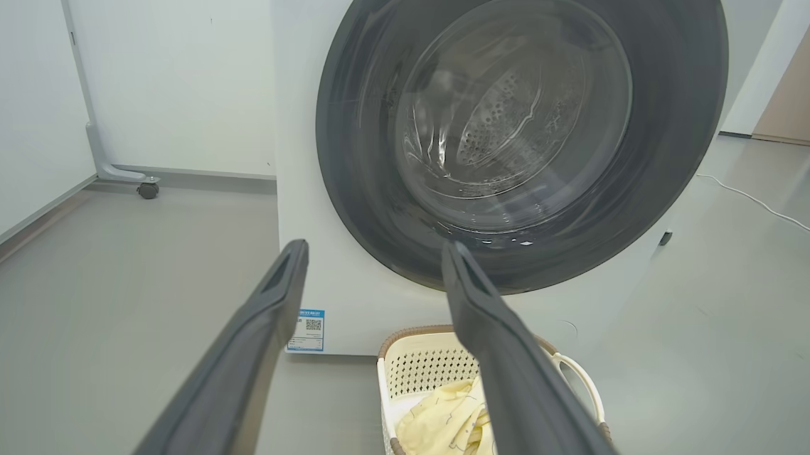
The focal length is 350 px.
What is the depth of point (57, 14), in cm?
85.2
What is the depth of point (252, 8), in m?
0.892
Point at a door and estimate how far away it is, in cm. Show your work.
Pixel: (360, 130)
Edges: (316, 122), (717, 122)
Apparent span = 717 - 316 = 401 px
Physical span ~ 47.2 cm
Depth = focal length * physical span / apparent span = 350 * 47.2 / 401 = 41.2 cm
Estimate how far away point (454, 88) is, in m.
0.449
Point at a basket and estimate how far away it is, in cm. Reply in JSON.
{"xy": [417, 370], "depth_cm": 57.9}
